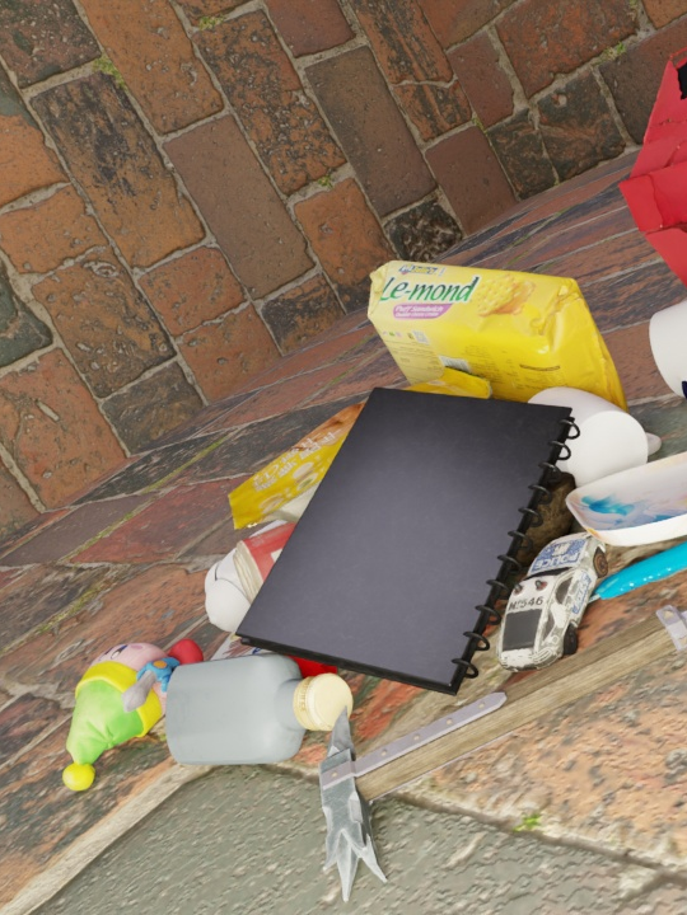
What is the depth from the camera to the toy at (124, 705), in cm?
95.0
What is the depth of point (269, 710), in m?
0.759
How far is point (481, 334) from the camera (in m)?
1.003
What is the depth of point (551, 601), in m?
0.703
